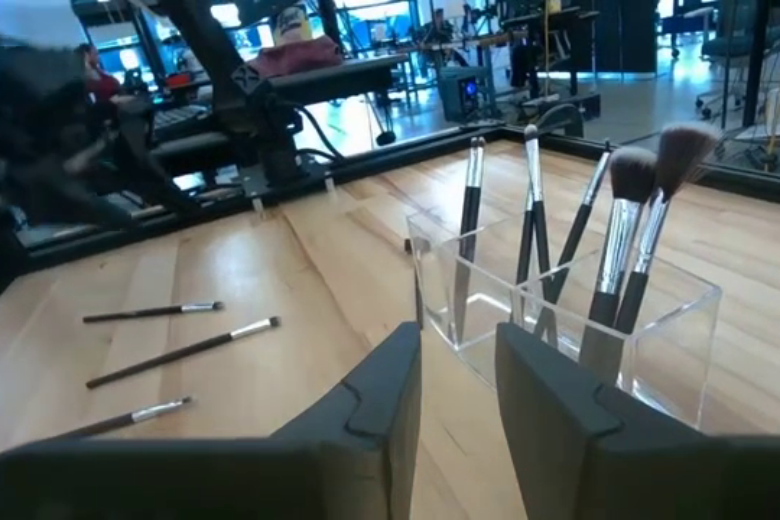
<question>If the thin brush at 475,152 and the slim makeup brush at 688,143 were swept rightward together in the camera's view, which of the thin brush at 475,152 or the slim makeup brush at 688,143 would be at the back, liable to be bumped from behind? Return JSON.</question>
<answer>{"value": "the thin brush"}</answer>
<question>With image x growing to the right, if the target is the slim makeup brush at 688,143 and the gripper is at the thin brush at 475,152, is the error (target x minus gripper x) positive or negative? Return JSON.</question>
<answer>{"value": "positive"}</answer>
